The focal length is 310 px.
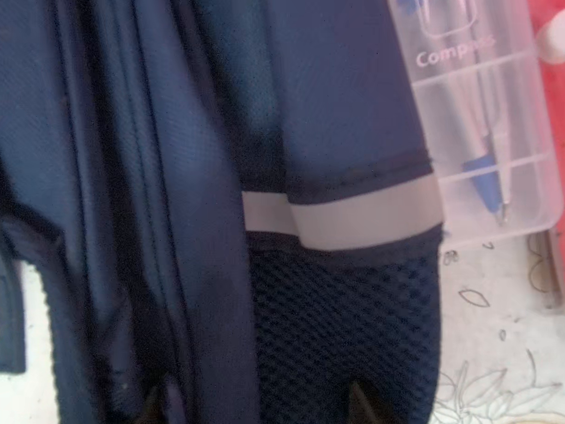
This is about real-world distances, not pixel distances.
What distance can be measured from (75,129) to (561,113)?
134mm

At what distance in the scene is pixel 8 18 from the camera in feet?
0.250

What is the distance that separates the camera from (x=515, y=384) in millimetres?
111

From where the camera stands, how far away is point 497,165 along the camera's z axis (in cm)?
10.2

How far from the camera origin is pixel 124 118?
0.248 ft

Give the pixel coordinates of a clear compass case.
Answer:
(483, 98)

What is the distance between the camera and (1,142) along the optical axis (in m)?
0.078

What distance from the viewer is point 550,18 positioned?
0.321 ft

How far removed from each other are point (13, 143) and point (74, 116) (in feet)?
0.079

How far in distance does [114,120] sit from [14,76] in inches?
1.22

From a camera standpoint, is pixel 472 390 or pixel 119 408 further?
pixel 472 390

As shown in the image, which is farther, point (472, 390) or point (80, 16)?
point (472, 390)

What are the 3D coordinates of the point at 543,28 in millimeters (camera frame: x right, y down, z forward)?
(74, -49, 98)

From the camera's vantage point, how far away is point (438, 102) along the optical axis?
0.335 feet

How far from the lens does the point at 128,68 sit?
0.243ft

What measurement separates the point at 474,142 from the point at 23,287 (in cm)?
14.2

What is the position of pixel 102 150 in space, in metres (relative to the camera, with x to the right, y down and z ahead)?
(-0.046, -0.014, 0.075)
